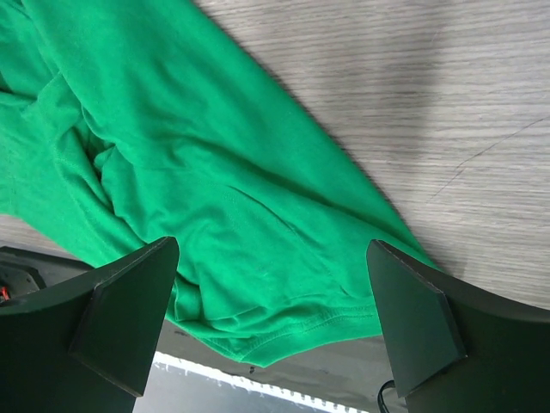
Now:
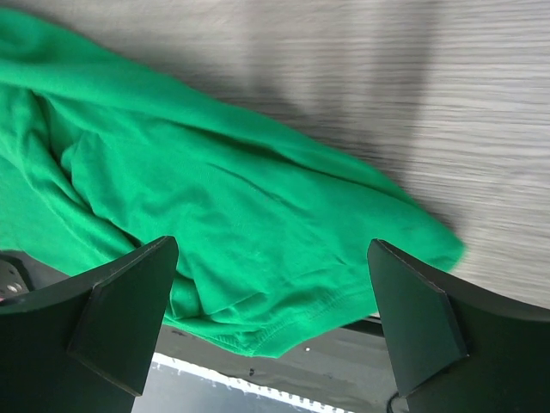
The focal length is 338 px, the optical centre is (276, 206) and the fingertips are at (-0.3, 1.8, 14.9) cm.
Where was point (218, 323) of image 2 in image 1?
[217, 330]
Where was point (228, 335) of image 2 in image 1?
[221, 339]
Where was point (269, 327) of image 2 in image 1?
[263, 336]
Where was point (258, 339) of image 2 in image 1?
[250, 346]
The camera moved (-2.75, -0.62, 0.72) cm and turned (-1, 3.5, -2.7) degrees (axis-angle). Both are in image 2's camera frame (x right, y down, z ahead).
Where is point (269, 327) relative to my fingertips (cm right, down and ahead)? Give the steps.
Match in image 1: (263, 336)
Lens distortion: small
Without the rotation = (263, 336) rotated by (1, -3.5, 2.7) degrees = (236, 329)
Shift in x = 236 - 269 = -33 px
Pixels from centre = 236 - 276 = -40 px
Depth = (focal length * move right - pixels from centre * move ahead) / shift = (338 * (-2.75) - (-40) * 0.72) / (-33) = (-929.5 - (-28.8)) / (-33) = -900.7 / (-33) = 27.3 cm
Right of the camera = (x - centre x) * depth / focal length = (269 - 276) * 27.3 / 338 = -0.6 cm
Down from the camera = (y - centre y) * depth / focal length = (327 - 206) * 27.3 / 338 = 9.8 cm
From the fingertips = (right, down, depth) - fingertips = (-0.6, 9.8, 27.3) - (-0.3, 1.8, 14.9) = (-0.3, 8.0, 12.4) cm
Between the fingers? no
